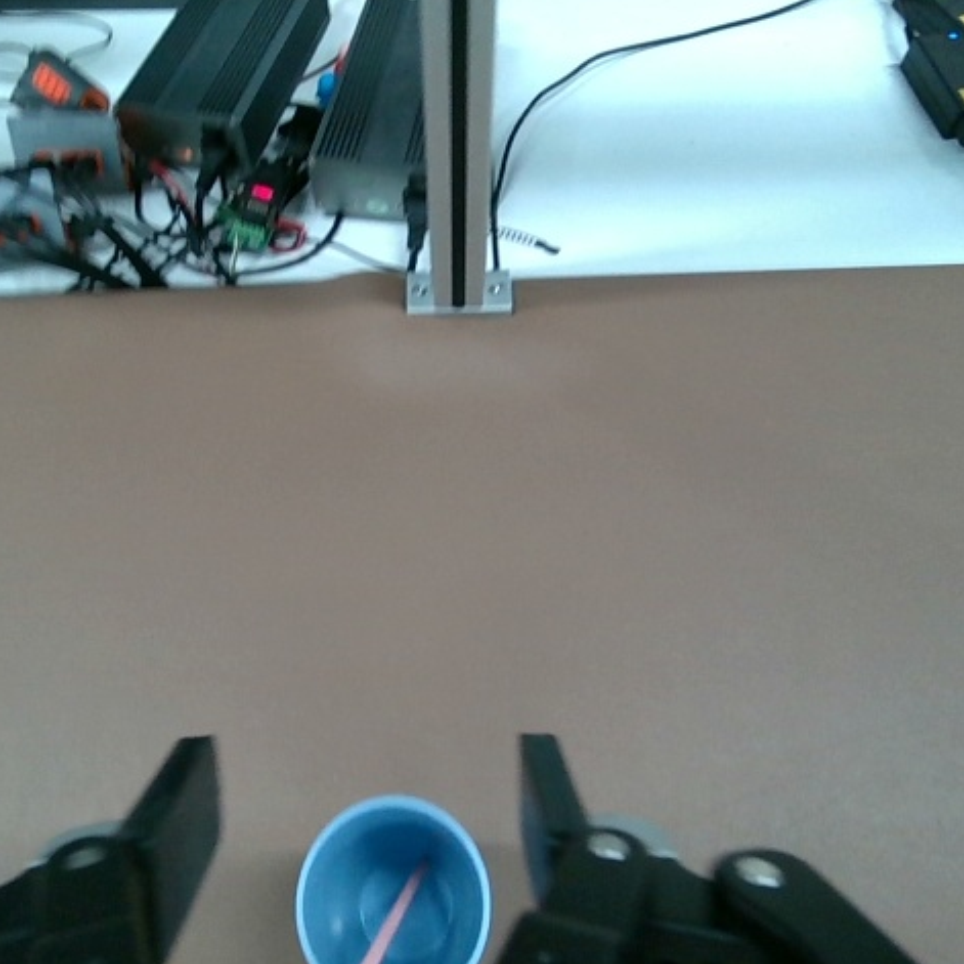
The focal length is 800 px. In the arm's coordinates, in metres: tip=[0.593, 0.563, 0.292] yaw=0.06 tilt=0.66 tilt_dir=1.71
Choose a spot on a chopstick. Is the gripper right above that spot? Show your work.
Chopstick: at (398, 917)
Spot straight below the gripper: (429, 868)
Error right in the picture ~ -0.015 m
Error up in the picture ~ -0.020 m
Picture right, in the arm's axes = (cos(yaw), sin(yaw)) = (cos(0.06), sin(0.06)) = (0.998, 0.060)
Picture up, in the arm's axes = (-sin(yaw), cos(yaw)) = (-0.060, 0.998)
Move = error right * picture right + error up * picture up = -0.015 * (0.998, 0.060) + (-0.020) * (-0.060, 0.998) = (-0.014, -0.021) m
Goal = tip + move = (0.593, 0.563) + (-0.014, -0.021) = (0.579, 0.542) m
Distance to move = sqrt((-0.014)**2 + (-0.021)**2) = 0.025 m
Lined up (within 0.02 m)? 0.025 >= 0.02, so no
